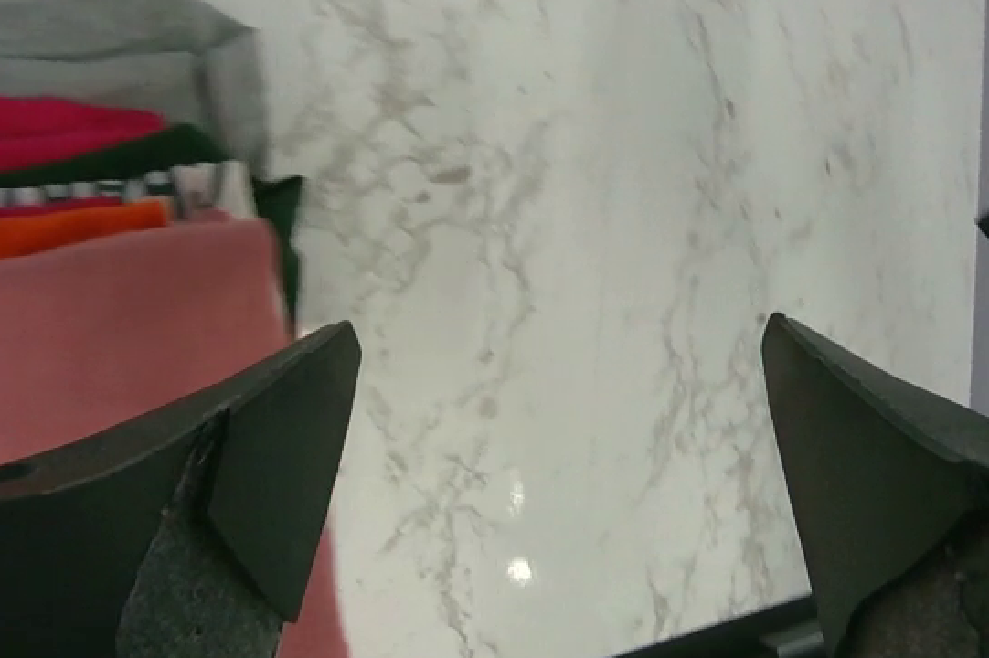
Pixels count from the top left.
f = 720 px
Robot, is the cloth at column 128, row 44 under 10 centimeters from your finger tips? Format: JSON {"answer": false}
